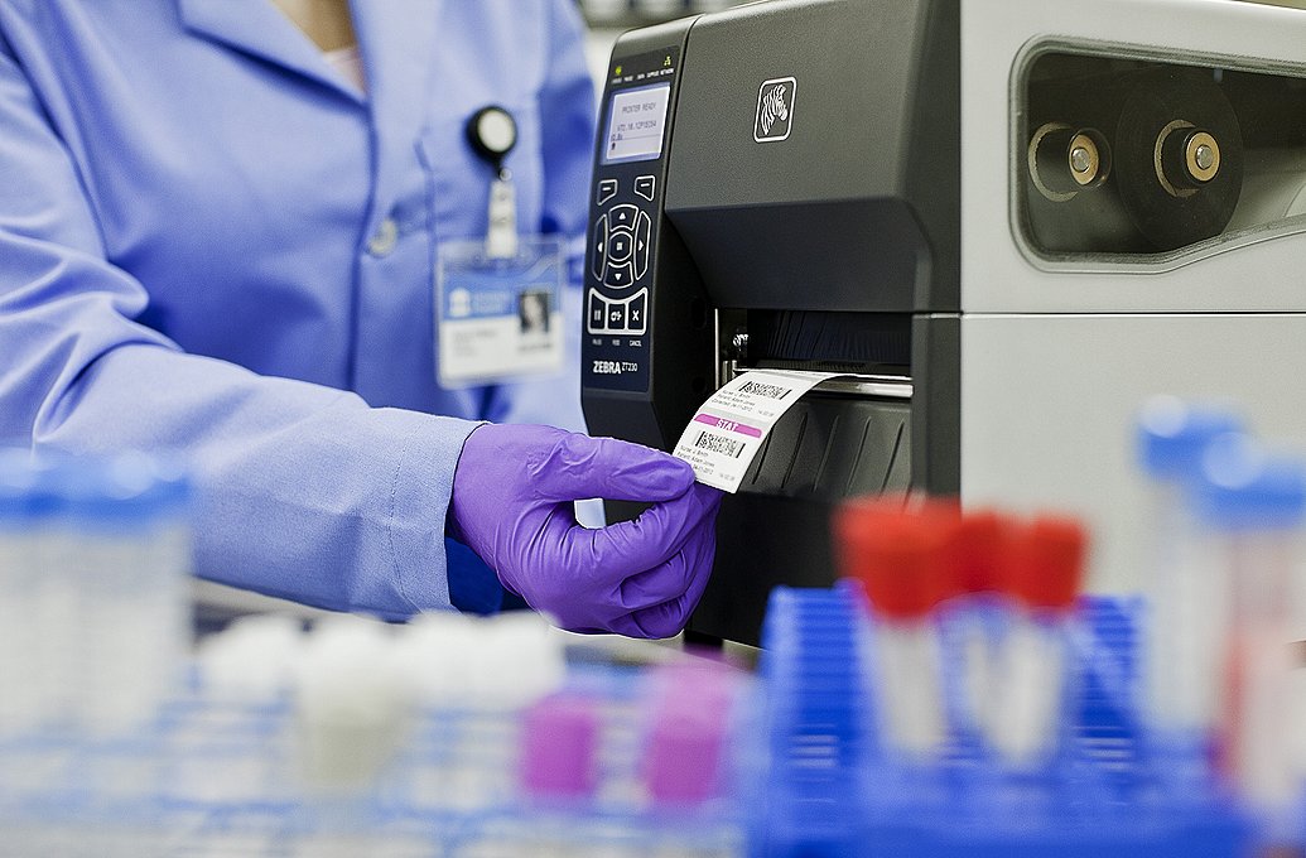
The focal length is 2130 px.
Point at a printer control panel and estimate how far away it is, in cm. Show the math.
Position in the image: (626, 220)
Edges: (610, 389), (641, 52)
Size in the image = sqrt((641 - 610)**2 + (389 - 52)**2) = 338 px
Real size ~ 15.6 cm
Distance from the camera = focal length * real size / size in the image = 2130 * 15.6 / 338 = 98.3 cm
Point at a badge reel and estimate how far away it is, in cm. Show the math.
Position in the image: (497, 284)
Edges: (497, 109), (497, 380)
Size in the image = 380 - 109 = 271 px
Real size ~ 16.6 cm
Distance from the camera = focal length * real size / size in the image = 2130 * 16.6 / 271 = 130.5 cm
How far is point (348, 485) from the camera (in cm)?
97.2
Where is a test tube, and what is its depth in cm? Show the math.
Position in the image: (1181, 573)
Edges: (1179, 399), (1181, 746)
Size in the image = sqrt((1181 - 1179)**2 + (746 - 399)**2) = 347 px
Real size ~ 9.1 cm
Distance from the camera = focal length * real size / size in the image = 2130 * 9.1 / 347 = 55.9 cm
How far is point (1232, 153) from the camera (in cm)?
94.0
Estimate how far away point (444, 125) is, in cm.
129.1
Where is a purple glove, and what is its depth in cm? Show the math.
Position in the image: (573, 554)
Edges: (456, 471), (707, 583)
Size in the image = sqrt((707 - 456)**2 + (583 - 471)**2) = 275 px
Real size ~ 11.7 cm
Distance from the camera = focal length * real size / size in the image = 2130 * 11.7 / 275 = 90.6 cm
